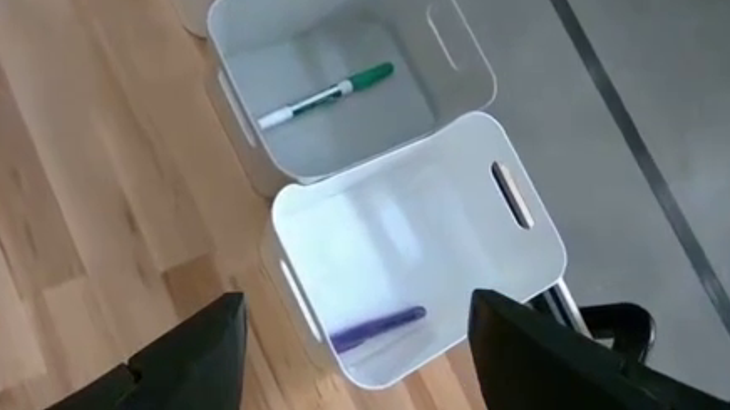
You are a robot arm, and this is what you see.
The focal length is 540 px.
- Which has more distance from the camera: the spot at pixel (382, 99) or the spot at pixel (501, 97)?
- the spot at pixel (501, 97)
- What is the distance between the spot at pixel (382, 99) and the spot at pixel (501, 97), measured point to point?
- 135.0 cm
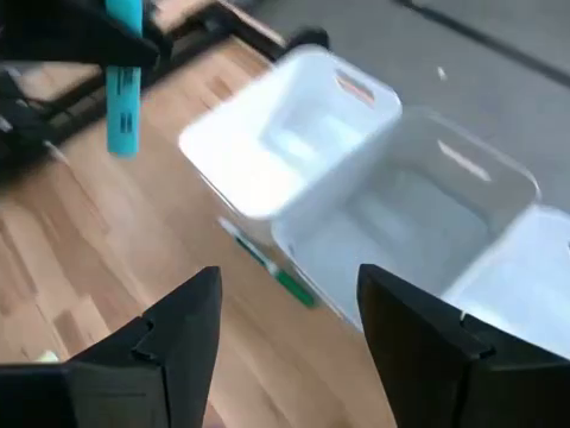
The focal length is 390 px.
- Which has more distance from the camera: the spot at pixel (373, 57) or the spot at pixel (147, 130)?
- the spot at pixel (373, 57)
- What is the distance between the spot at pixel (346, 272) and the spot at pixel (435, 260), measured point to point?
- 8.6 cm
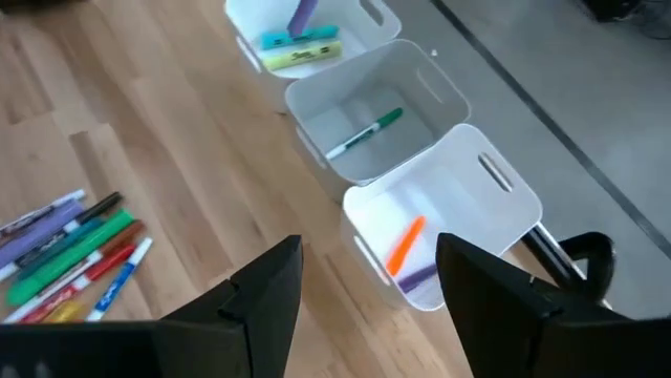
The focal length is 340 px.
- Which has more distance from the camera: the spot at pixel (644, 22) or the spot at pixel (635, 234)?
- the spot at pixel (644, 22)
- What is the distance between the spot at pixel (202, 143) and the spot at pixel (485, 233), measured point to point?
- 36.7 cm
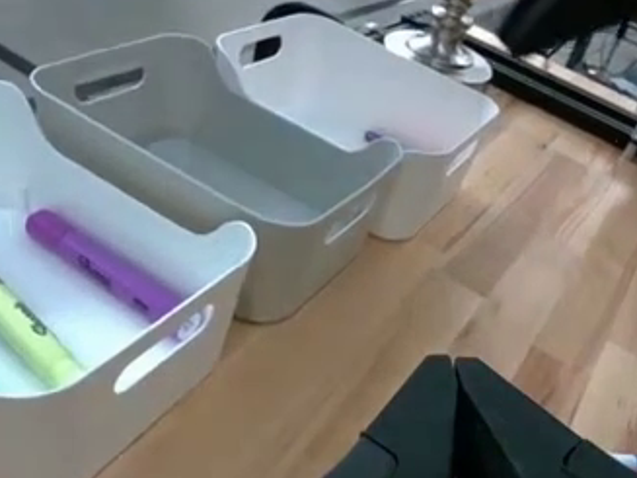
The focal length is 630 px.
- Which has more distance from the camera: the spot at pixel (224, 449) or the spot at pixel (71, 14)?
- the spot at pixel (71, 14)
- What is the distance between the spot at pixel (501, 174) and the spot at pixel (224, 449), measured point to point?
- 39.2 cm
